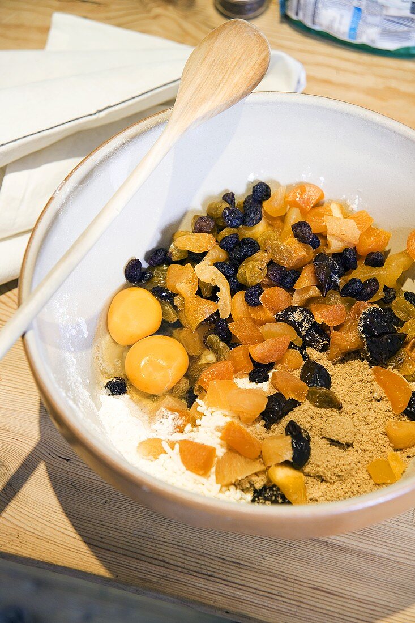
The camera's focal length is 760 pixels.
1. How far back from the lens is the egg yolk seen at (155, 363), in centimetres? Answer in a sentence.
Measured from the camera, the egg yolk seen at (155, 363) is 46.4 cm away.
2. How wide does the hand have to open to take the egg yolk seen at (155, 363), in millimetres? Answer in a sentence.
The real-world width of the egg yolk seen at (155, 363) is close to 39 mm.
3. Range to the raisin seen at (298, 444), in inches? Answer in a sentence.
The depth of the raisin seen at (298, 444) is 16.1 in.
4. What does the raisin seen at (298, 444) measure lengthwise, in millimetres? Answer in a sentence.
Judging from the image, the raisin seen at (298, 444) is about 26 mm long.
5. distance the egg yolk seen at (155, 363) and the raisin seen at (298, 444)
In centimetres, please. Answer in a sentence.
In the real scene, the egg yolk seen at (155, 363) and the raisin seen at (298, 444) are separated by 10.5 cm, point to point.
